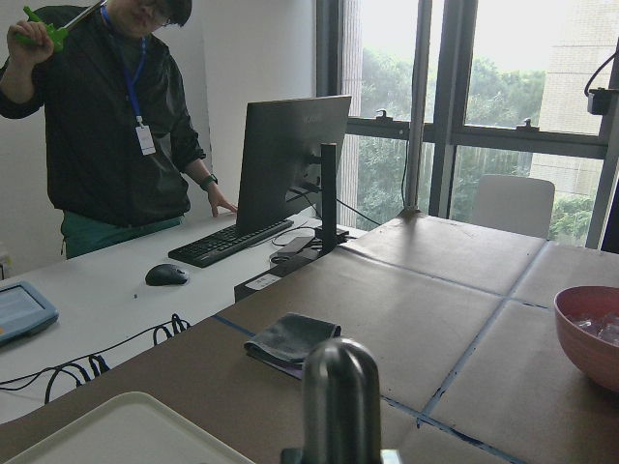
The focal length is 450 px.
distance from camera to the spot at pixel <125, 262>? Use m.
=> The depth is 1.278 meters.
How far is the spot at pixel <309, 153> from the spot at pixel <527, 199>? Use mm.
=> The distance is about 1337 millimeters.
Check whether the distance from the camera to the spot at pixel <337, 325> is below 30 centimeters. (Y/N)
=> N
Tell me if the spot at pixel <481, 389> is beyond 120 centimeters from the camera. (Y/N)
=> N
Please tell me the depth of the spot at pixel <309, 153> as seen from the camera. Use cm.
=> Roughly 124.4 centimeters from the viewpoint.
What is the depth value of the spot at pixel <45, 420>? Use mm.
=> The depth is 565 millimeters.
